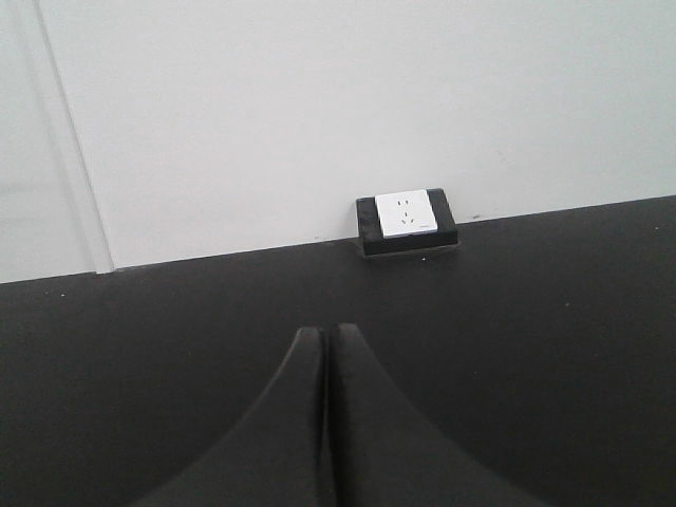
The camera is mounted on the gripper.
**Question:** In this image, which is closer: the spot at pixel (524,286) or the spot at pixel (425,189)?
[a] the spot at pixel (524,286)
[b] the spot at pixel (425,189)
**Answer:** a

**Question:** In this image, which is closer: the spot at pixel (613,279) or the spot at pixel (401,462)?
[a] the spot at pixel (613,279)
[b] the spot at pixel (401,462)
**Answer:** b

**Question:** In this image, which is closer: the spot at pixel (318,430) or the spot at pixel (256,333)?
[a] the spot at pixel (318,430)
[b] the spot at pixel (256,333)
**Answer:** a

**Question:** i need the depth for the spot at pixel (508,58)
[a] 800 millimeters
[b] 1139 millimeters
**Answer:** a

**Question:** How far is it from the spot at pixel (524,286) over to the spot at pixel (613,279)?
[a] 227 millimeters
[b] 105 millimeters
**Answer:** b

